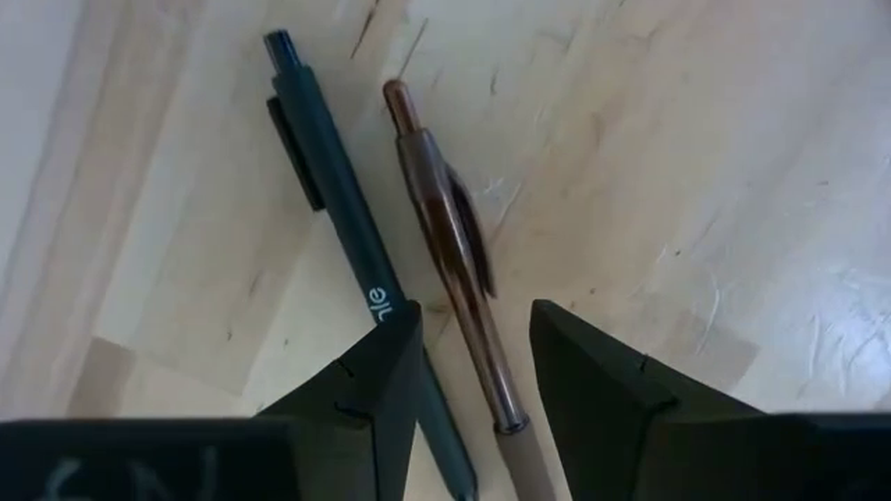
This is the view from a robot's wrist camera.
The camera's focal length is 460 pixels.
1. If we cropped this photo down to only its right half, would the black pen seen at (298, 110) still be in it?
no
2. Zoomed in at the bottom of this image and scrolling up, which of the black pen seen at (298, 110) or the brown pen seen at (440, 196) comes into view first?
the brown pen
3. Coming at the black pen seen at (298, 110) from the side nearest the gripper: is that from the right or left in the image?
right
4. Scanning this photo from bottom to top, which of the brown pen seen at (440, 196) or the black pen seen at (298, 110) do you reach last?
the black pen
